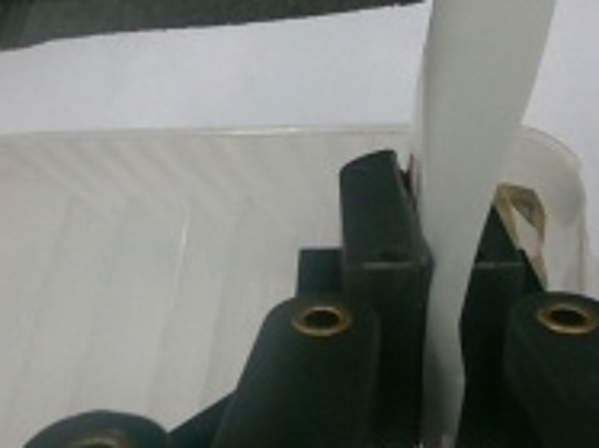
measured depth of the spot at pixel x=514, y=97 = 0.077 m.
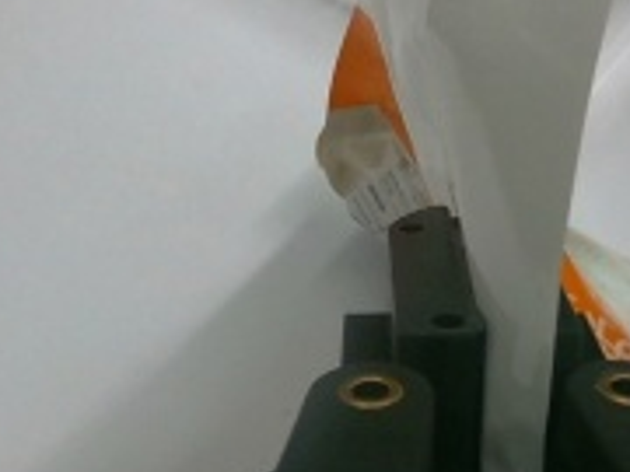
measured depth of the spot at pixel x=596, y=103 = 0.321 m.
